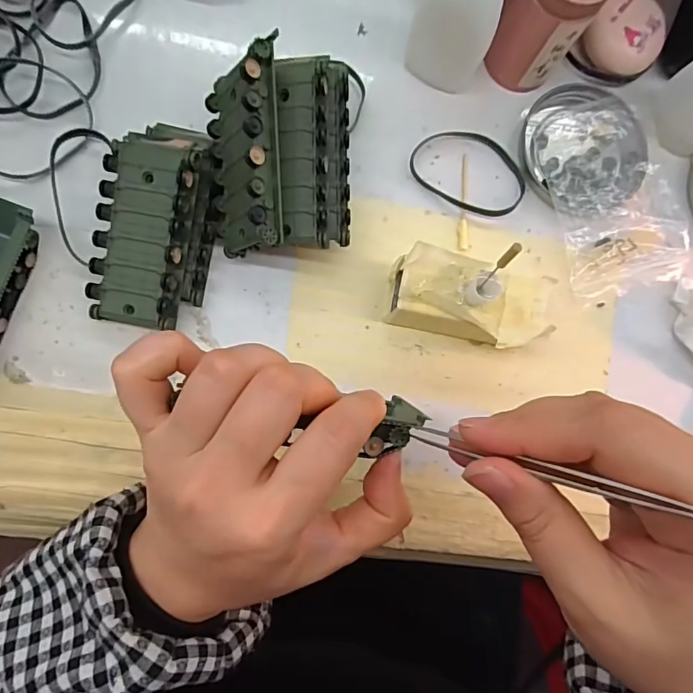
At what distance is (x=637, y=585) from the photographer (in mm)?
140

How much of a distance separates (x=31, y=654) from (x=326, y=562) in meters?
0.127

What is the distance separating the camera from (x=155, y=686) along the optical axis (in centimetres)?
17.2

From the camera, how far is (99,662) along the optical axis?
0.176 metres

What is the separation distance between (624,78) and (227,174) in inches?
10.26

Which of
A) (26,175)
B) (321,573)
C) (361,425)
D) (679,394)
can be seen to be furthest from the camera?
(679,394)

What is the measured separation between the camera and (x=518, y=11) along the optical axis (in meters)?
0.290

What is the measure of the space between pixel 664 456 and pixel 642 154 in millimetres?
259

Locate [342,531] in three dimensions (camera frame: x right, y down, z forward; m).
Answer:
(-0.002, 0.074, 0.188)

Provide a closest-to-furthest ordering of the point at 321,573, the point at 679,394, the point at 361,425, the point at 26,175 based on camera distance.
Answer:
the point at 361,425 → the point at 321,573 → the point at 26,175 → the point at 679,394

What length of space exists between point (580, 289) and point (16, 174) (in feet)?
1.054

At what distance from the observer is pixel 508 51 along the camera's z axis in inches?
12.05

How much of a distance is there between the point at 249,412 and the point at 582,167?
26.6 centimetres

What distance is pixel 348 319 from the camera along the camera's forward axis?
11.08 inches

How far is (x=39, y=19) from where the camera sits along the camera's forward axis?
283 millimetres

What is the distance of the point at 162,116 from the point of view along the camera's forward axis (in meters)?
0.290

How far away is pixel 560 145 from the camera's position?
1.024 feet

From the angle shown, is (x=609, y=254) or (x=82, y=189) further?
(x=609, y=254)

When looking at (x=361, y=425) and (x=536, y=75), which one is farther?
(x=536, y=75)

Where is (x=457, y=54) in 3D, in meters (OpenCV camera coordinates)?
(0.061, -0.159, 0.289)

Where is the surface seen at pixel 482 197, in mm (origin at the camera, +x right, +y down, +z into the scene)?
(81, -87, 304)

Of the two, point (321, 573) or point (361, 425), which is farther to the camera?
point (321, 573)

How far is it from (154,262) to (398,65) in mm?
190
